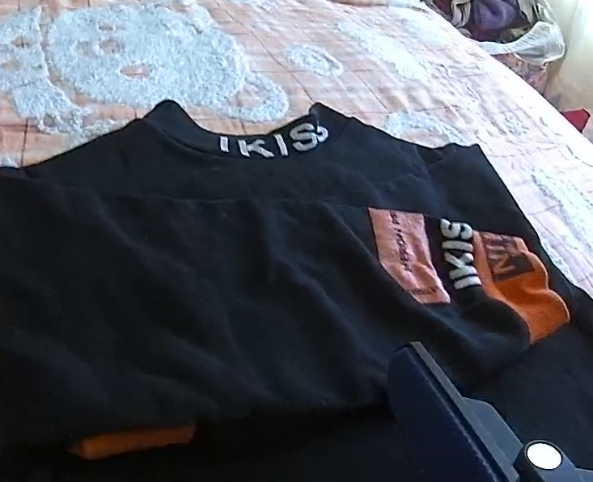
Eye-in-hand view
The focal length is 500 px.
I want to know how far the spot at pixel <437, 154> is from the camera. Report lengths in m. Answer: 0.405
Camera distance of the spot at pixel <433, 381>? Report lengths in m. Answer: 0.096
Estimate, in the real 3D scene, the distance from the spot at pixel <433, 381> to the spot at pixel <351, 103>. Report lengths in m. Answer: 0.384
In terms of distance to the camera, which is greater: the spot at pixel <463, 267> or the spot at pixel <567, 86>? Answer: spot at pixel <567, 86>
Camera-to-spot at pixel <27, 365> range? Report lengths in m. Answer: 0.164
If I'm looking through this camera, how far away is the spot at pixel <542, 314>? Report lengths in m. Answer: 0.285
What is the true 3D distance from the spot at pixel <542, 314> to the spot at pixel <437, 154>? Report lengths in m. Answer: 0.171
